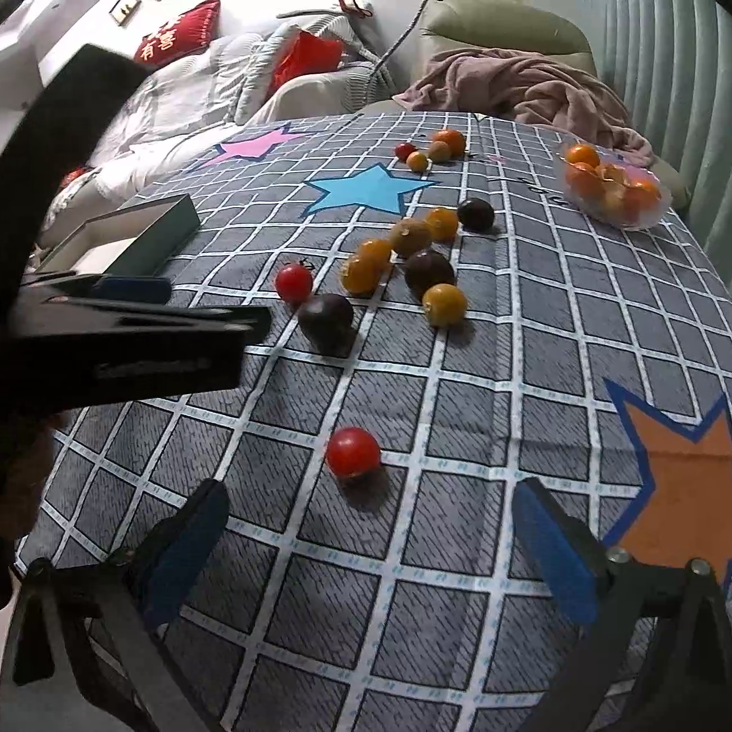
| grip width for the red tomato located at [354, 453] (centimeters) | 1.9 |
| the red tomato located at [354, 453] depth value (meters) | 0.119 |
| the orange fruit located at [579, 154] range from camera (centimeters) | 23.1 |
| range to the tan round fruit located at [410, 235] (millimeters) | 189 |
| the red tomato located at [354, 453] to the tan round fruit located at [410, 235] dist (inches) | 5.3 |
